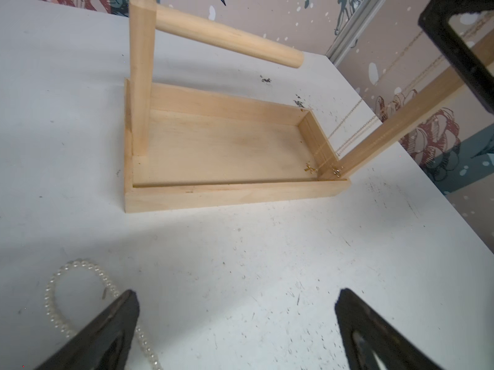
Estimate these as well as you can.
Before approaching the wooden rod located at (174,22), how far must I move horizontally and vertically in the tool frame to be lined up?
left by 4.2 centimetres, up by 11.5 centimetres
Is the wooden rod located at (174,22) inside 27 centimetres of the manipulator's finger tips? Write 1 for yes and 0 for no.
1
